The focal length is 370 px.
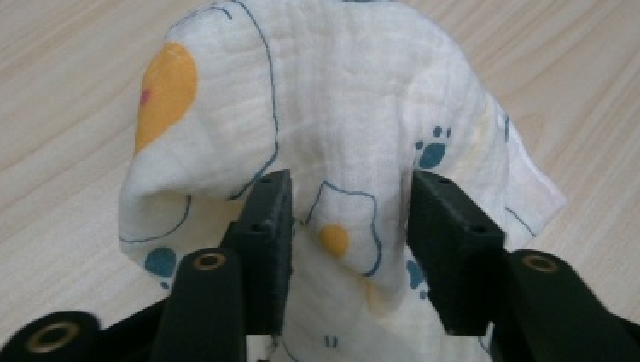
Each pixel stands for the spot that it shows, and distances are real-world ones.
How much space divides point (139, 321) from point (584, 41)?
0.701ft

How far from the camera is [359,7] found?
0.10 metres

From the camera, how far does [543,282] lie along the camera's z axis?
0.06 meters

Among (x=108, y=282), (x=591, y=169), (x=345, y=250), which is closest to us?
(x=345, y=250)

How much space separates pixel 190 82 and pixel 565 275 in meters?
0.09

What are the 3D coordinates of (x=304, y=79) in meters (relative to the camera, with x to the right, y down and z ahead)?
(-0.004, -0.028, 0.103)

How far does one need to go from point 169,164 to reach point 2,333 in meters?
0.11

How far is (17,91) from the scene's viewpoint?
0.498 feet

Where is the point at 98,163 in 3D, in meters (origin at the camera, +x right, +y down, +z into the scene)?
(-0.089, -0.007, 0.147)

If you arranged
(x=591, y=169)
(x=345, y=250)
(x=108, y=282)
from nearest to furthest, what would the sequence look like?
(x=345, y=250) → (x=108, y=282) → (x=591, y=169)

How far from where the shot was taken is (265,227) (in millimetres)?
70

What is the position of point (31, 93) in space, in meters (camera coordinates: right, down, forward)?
(-0.120, -0.036, 0.152)

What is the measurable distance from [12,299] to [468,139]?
0.17 m

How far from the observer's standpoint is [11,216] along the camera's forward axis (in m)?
0.14

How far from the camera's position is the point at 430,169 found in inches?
3.98

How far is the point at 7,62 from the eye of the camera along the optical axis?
0.506 feet

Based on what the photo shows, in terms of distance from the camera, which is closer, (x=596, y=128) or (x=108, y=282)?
(x=108, y=282)

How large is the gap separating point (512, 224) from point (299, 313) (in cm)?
10.3

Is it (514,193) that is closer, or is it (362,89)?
(362,89)

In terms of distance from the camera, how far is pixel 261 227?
0.07m

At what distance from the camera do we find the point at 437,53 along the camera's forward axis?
4.00 inches

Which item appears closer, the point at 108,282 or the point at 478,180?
the point at 478,180

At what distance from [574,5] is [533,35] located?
1.16 inches
